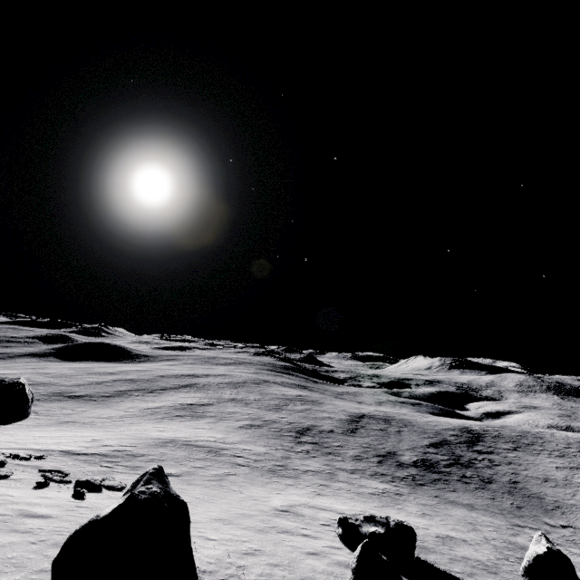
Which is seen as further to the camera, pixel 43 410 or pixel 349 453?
pixel 43 410

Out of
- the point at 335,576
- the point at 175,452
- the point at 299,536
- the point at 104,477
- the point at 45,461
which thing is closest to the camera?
the point at 335,576

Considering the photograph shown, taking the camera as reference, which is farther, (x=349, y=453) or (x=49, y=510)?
(x=349, y=453)

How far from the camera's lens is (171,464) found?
21.4m

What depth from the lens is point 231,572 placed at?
28.7ft

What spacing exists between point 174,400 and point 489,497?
2030 inches

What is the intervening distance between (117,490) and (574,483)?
156 feet

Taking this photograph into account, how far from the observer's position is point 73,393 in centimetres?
5859

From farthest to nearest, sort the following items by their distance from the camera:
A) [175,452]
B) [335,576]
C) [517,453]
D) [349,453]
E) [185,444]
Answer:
1. [517,453]
2. [349,453]
3. [185,444]
4. [175,452]
5. [335,576]

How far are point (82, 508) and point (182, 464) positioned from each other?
1147cm

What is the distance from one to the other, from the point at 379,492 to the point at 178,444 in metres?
18.4

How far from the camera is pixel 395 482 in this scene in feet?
94.2

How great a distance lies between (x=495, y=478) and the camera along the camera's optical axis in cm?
3294

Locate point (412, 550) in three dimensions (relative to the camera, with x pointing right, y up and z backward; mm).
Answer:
(5564, -11806, -13141)

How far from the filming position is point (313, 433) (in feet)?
135

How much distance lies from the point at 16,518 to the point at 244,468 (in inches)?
647

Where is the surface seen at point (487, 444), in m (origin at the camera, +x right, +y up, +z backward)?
(30.56, -23.96, -44.97)

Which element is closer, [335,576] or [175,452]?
[335,576]

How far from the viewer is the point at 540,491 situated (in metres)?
31.0

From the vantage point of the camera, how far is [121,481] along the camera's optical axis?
53.7ft

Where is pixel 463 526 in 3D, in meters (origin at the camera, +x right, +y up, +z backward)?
(12.77, -17.44, -21.34)

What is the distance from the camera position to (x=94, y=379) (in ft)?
249

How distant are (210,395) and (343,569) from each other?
5733 centimetres
